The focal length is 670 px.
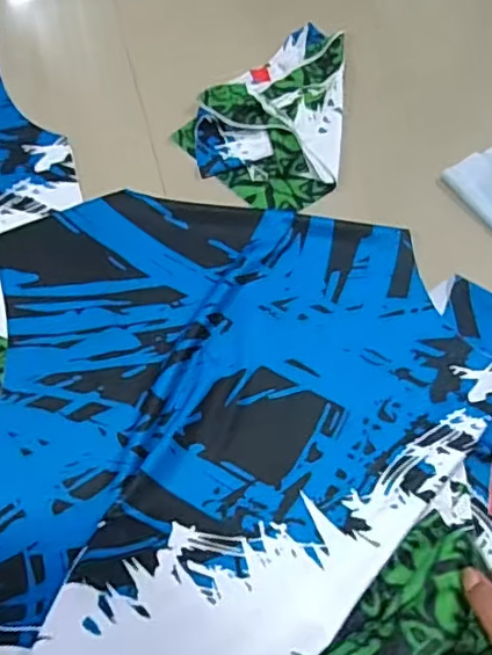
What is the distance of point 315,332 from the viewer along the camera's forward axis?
2.284 feet

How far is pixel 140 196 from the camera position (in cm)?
75.2

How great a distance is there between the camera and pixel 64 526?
23.80 inches

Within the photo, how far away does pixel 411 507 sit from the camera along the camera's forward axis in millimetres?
614

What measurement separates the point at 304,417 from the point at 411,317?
16.0 cm

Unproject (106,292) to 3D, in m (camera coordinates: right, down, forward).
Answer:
(-0.146, -0.038, 0.706)

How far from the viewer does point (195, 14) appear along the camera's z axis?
0.873 metres

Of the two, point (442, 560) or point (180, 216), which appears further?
point (180, 216)

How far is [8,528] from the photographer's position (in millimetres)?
605

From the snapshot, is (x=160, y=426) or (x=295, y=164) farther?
(x=295, y=164)

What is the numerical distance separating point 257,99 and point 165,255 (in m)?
0.221

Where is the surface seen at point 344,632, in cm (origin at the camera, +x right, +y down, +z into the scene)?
(8.1, 24.9, 56.1)

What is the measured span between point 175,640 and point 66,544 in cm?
13.1

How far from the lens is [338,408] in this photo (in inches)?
26.01

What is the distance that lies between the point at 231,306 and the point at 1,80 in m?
0.417

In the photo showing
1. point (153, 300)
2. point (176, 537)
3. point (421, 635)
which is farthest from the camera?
point (153, 300)

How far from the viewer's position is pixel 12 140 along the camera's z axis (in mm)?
783

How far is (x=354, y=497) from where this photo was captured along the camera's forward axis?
2.046ft

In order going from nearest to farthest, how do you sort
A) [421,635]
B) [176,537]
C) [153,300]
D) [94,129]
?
1. [421,635]
2. [176,537]
3. [153,300]
4. [94,129]

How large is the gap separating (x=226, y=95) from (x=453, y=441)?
1.546 ft

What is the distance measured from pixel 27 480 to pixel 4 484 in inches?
0.80

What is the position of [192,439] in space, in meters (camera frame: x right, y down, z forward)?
(-0.050, 0.105, 0.640)
